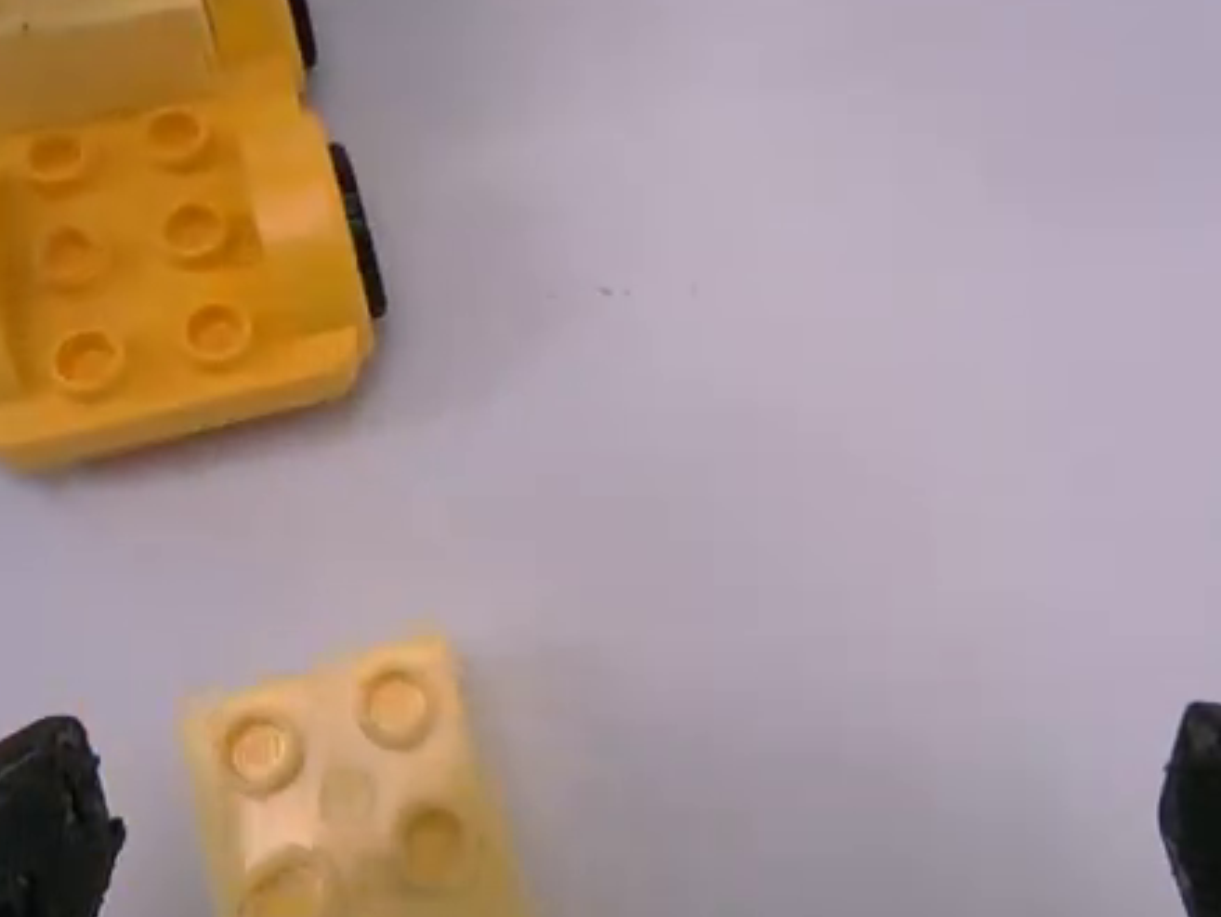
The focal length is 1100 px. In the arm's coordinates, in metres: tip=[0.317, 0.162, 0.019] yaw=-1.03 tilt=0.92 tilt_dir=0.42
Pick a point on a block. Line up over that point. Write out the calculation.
Block: at (366, 893)
Going straight down, the gripper lands at: (572, 822)
Offset right in the image ≈ -0.025 m
Offset up in the image ≈ -0.009 m
Image right, in the arm's axes = (cos(yaw), sin(yaw)) = (cos(-1.03), sin(-1.03)) = (0.515, -0.857)
Image up, in the arm's axes = (-sin(yaw), cos(yaw)) = (0.857, 0.515)
Move = offset right × image right + offset up × image up = -0.025 × (0.515, -0.857) + (-0.009) × (0.857, 0.515) = (-0.021, 0.017) m
New position = tip + move = (0.317, 0.162) + (-0.021, 0.017) = (0.296, 0.179) m
Distance to move = √((-0.021)² + 0.017²) = 0.027 m
Lined up before moving (within 0.02 m)? 0.027 ≥ 0.02, so no
